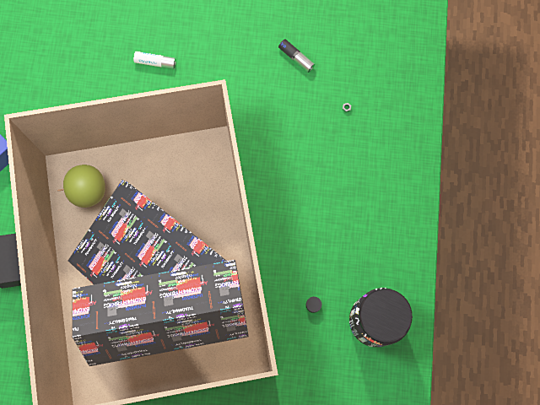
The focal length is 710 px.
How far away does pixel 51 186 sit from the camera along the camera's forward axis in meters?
1.110

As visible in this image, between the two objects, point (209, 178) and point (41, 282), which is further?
point (209, 178)

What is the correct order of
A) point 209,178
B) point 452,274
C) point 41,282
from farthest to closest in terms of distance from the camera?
point 452,274 > point 209,178 > point 41,282

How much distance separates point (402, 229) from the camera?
3.622 feet

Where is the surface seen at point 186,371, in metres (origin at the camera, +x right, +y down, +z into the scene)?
(-0.122, 0.248, 1.046)

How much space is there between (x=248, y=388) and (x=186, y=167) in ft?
1.150

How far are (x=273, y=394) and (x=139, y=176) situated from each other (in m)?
0.390

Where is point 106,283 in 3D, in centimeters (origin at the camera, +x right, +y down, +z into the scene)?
(-20.4, 10.2, 89.3)

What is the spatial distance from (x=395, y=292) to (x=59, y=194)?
1.746ft

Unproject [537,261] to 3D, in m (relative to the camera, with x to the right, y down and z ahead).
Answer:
(0.662, 0.147, 1.757)

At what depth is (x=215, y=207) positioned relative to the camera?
1.106 meters

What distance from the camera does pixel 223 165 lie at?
1.122 meters

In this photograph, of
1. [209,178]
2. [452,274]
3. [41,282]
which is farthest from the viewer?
[452,274]

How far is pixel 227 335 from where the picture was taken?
90.9cm

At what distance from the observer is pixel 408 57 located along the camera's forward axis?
1.174 metres

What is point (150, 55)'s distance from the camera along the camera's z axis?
114.9 centimetres

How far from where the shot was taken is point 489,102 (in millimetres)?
1857

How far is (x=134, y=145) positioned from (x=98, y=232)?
189mm

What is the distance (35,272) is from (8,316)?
0.489 ft

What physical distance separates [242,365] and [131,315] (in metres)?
0.249

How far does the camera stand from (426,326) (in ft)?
3.507
